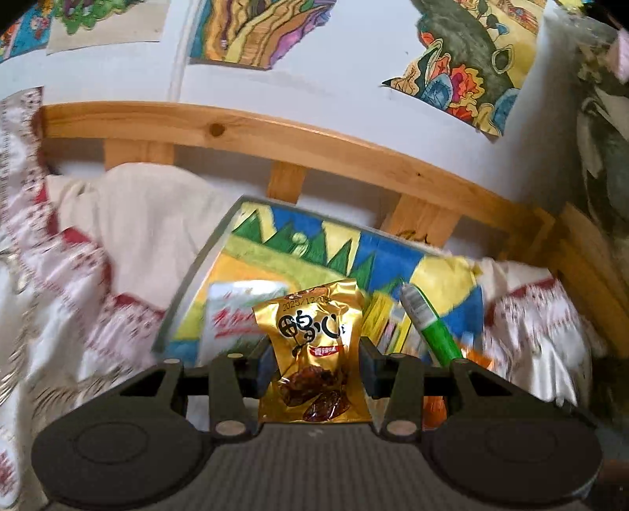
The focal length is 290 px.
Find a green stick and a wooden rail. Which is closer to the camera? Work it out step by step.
Green stick: at (429, 322), depth ≈ 17.5 cm
Wooden rail: at (275, 138), depth ≈ 33.5 cm
Compare the depths: 17.5 < 33.5
Closer: green stick
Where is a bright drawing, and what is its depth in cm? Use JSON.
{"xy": [311, 244], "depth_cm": 38.3}
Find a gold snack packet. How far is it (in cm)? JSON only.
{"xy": [315, 350], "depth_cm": 14.3}
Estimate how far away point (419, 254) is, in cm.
38.7
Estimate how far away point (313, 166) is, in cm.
36.2
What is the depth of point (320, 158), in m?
0.356
